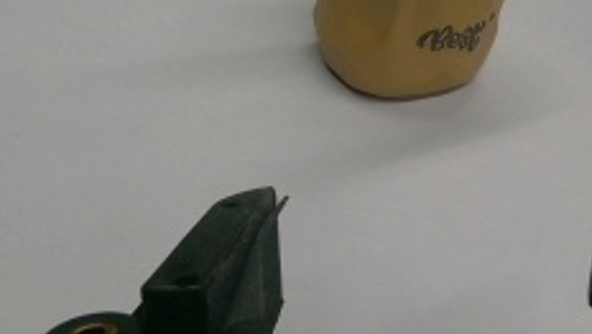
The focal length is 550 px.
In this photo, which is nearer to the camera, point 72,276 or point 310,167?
point 72,276

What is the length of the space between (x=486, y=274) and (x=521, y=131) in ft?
0.299

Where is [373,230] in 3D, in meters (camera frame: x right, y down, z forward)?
(0.028, 0.023, 0.192)

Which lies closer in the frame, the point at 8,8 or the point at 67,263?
the point at 67,263

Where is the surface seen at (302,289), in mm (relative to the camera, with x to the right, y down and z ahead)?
(2, 38, 171)

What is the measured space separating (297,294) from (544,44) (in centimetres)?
22.9

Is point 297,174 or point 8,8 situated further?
point 8,8

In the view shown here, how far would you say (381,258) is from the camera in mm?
183

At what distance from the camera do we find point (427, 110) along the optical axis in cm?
24.9

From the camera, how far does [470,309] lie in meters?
0.171

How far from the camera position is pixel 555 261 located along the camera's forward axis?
0.619ft

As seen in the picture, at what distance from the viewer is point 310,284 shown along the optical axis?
0.569 feet

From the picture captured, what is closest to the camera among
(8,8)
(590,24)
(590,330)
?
(590,330)

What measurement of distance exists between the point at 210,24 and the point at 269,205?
205mm

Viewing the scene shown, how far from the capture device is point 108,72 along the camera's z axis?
245mm

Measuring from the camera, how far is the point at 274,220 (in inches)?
3.84

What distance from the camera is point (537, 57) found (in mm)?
298

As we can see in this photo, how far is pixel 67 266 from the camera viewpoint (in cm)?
17.2

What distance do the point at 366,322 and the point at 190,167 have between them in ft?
0.285

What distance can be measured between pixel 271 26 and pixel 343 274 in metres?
0.155

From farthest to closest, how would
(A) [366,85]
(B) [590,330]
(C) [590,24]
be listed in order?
(C) [590,24]
(A) [366,85]
(B) [590,330]

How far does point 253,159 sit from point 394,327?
0.085 metres

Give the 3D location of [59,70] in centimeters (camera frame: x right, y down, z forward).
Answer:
(-9.4, -3.9, 24.2)
